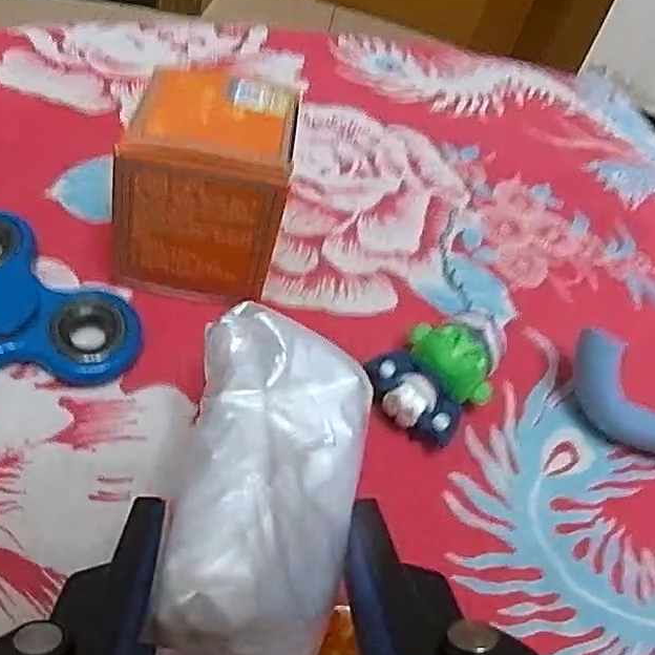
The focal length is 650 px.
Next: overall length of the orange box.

approx. 0.063 meters

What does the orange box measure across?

approx. 0.043 meters

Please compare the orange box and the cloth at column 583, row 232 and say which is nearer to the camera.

the orange box

